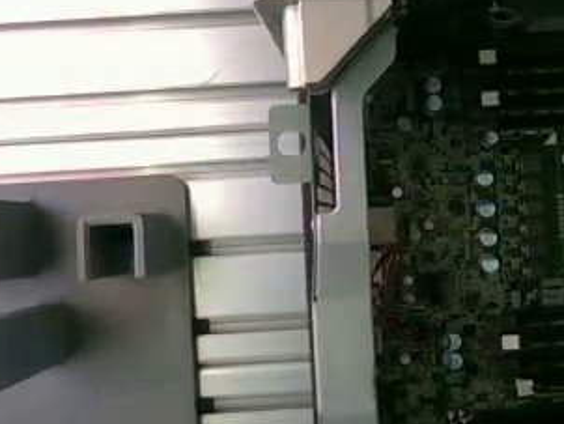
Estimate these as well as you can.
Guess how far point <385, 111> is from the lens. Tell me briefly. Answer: The camera is 14.2 inches from point <385, 111>.
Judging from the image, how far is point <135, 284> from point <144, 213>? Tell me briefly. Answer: About 2.0 inches.
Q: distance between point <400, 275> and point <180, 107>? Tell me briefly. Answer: Just about 5.7 inches.
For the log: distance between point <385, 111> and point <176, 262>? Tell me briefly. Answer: approx 5.1 inches
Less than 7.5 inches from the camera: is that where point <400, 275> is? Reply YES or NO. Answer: NO.
